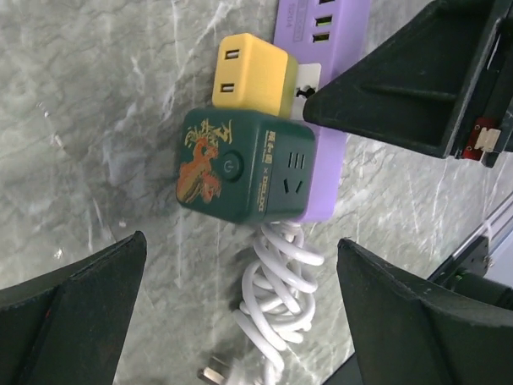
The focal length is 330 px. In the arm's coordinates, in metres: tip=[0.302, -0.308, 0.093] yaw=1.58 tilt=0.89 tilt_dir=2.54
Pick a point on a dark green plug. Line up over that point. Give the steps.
Dark green plug: at (247, 160)
Spot straight below the gripper: (175, 213)
Offset right in the picture ≈ 0.011 m
Offset up in the picture ≈ 0.036 m
Picture right, in the arm's axes = (cos(yaw), sin(yaw)) = (cos(1.58), sin(1.58)) = (-0.009, 1.000)
Picture up, in the arm's axes = (-sin(yaw), cos(yaw)) = (-1.000, -0.009)
Move = offset right · picture right + offset up · picture up = 0.011 · (-0.009, 1.000) + 0.036 · (-1.000, -0.009) = (-0.036, 0.011) m
Goal = tip + move = (0.302, -0.308) + (-0.036, 0.011) = (0.266, -0.297) m
Distance to move = √((-0.036)² + 0.011²) = 0.038 m
Already lined up (within 0.02 m)? 0.038 ≥ 0.02, so no
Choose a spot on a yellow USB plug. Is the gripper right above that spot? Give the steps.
Yellow USB plug: at (256, 72)
Spot straight below the gripper: (175, 213)
Offset right in the picture ≈ 0.033 m
Offset up in the picture ≈ 0.083 m
Picture right, in the arm's axes = (cos(yaw), sin(yaw)) = (cos(1.58), sin(1.58)) = (-0.009, 1.000)
Picture up, in the arm's axes = (-sin(yaw), cos(yaw)) = (-1.000, -0.009)
Move = offset right · picture right + offset up · picture up = 0.033 · (-0.009, 1.000) + 0.083 · (-1.000, -0.009) = (-0.083, 0.032) m
Goal = tip + move = (0.302, -0.308) + (-0.083, 0.032) = (0.219, -0.276) m
Distance to move = √((-0.083)² + 0.032²) = 0.089 m
Lined up (within 0.02 m)? 0.089 ≥ 0.02, so no
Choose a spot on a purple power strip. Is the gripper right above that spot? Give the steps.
Purple power strip: at (338, 52)
Spot straight below the gripper: (175, 213)
Offset right in the picture ≈ 0.079 m
Offset up in the picture ≈ 0.096 m
Picture right, in the arm's axes = (cos(yaw), sin(yaw)) = (cos(1.58), sin(1.58)) = (-0.009, 1.000)
Picture up, in the arm's axes = (-sin(yaw), cos(yaw)) = (-1.000, -0.009)
Move = offset right · picture right + offset up · picture up = 0.079 · (-0.009, 1.000) + 0.096 · (-1.000, -0.009) = (-0.097, 0.078) m
Goal = tip + move = (0.302, -0.308) + (-0.097, 0.078) = (0.205, -0.230) m
Distance to move = √((-0.097)² + 0.078²) = 0.124 m
Lined up (within 0.02 m)? 0.124 ≥ 0.02, so no
